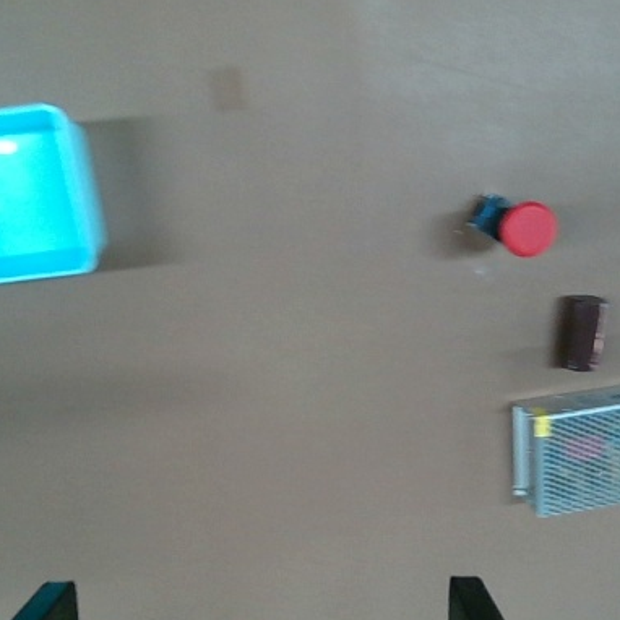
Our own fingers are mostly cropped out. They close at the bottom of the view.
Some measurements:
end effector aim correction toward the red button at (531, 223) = right 16.4 centimetres, then up 12.9 centimetres
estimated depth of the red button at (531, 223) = 42.9 centimetres
